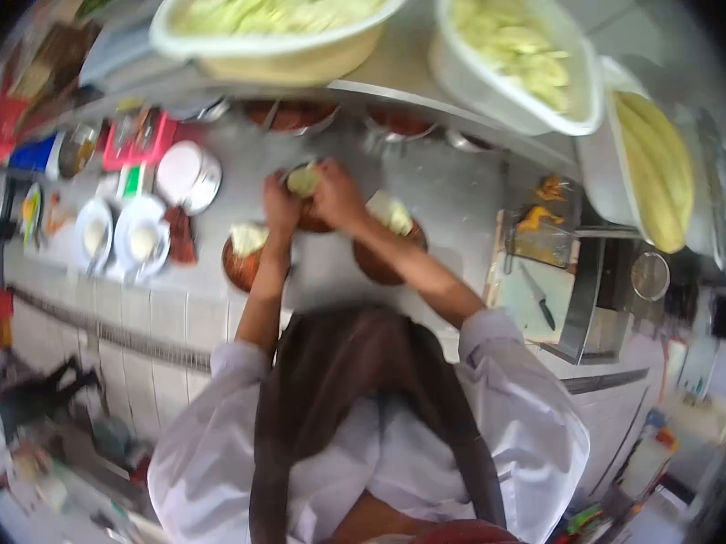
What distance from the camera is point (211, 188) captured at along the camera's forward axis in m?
0.615

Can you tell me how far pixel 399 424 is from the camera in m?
0.205

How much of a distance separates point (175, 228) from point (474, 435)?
76.8cm

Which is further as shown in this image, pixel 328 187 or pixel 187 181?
pixel 187 181

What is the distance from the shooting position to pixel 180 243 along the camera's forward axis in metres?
0.626

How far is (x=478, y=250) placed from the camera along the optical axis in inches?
28.31

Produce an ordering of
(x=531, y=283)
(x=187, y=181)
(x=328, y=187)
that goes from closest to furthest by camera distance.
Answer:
(x=328, y=187) → (x=187, y=181) → (x=531, y=283)

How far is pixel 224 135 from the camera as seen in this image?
64.2 cm

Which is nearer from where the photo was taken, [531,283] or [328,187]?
[328,187]

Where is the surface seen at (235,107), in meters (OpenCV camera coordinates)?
(-0.362, -0.482, 0.644)

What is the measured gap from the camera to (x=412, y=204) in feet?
2.348

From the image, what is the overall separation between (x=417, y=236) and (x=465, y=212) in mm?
166

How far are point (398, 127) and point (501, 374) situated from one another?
54.1cm

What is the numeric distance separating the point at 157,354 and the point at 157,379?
0.606 feet

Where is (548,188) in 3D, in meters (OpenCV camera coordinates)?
(0.587, -0.270, 0.714)

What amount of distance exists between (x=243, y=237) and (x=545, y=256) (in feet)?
2.812

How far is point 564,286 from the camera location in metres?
0.752

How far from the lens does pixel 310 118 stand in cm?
58.4

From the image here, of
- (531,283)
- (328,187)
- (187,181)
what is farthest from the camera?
(531,283)

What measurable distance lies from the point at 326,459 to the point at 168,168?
742 millimetres

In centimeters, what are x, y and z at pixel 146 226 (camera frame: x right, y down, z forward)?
(-57.7, -13.0, 57.4)

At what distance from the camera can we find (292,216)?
20.98 inches
